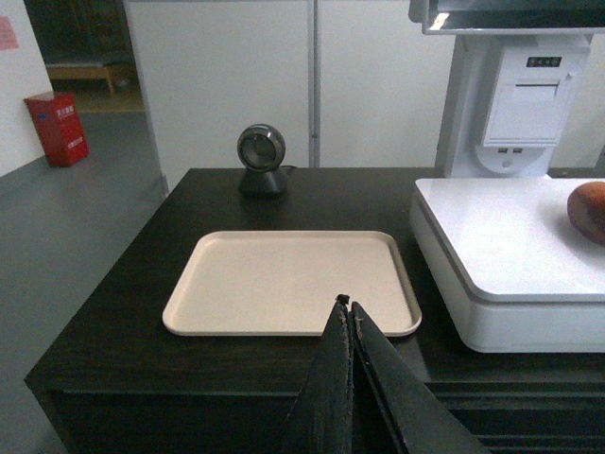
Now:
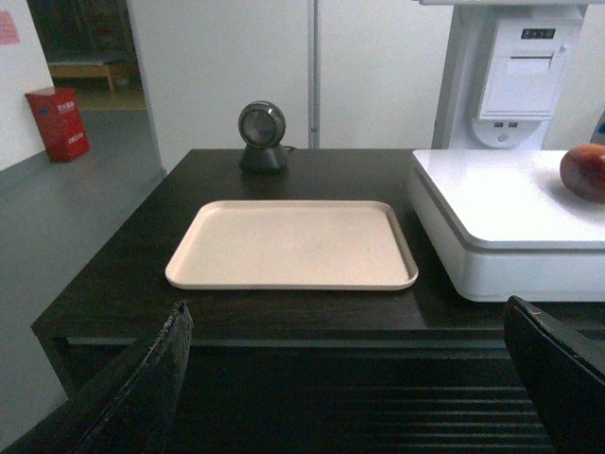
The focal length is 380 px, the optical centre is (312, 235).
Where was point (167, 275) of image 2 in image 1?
[164, 320]
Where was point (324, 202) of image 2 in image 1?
[325, 233]
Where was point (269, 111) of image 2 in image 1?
[268, 134]
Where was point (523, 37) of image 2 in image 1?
[528, 65]
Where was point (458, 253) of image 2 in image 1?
[464, 300]
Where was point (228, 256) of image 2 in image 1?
[227, 296]
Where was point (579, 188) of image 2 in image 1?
[587, 231]
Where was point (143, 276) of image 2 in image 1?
[140, 319]
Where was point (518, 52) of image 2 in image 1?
[523, 80]
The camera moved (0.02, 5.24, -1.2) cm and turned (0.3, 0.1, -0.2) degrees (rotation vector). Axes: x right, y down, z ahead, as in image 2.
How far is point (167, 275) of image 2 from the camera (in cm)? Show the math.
Same point in image 1: (164, 320)
Lens distortion: small
With the camera's turn undone = (164, 320) rotated by (-0.3, -0.1, 0.2) degrees = (163, 322)
Disparity in y = 322 - 275 = 47 px
Pixels from centre = 322 - 235 = 87 px
Depth = (focal length * move down - pixels from centre * move ahead) / disparity = (380 * 5.24 - 87 * (-1.2)) / 47 = (1991.2 - (-104.4)) / 47 = 2095.6 / 47 = 44.6 cm
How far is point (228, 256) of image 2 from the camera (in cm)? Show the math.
Same point in image 1: (227, 296)
Lens distortion: small
With the camera's turn undone = (227, 296) rotated by (-0.3, -0.1, 0.2) degrees = (226, 298)
Disparity in y = 298 - 256 = 42 px
Pixels from centre = 298 - 235 = 63 px
Depth = (focal length * move down - pixels from centre * move ahead) / disparity = (380 * 5.24 - 63 * (-1.2)) / 42 = (1991.2 - (-75.6)) / 42 = 2066.8 / 42 = 49.2 cm
